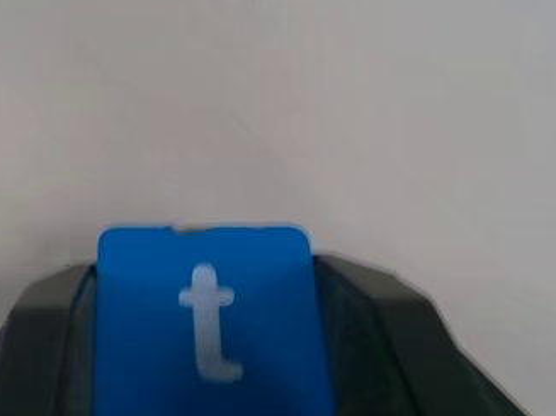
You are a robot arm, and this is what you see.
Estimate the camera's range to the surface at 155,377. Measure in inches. About 3.4 in.
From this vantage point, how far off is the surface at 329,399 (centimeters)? About 8.8 cm.
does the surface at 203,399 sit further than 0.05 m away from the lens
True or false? True.
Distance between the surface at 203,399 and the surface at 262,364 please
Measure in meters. About 0.009 m.
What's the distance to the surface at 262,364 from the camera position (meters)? About 0.089 m.
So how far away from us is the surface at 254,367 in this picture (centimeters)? About 8.8 cm.
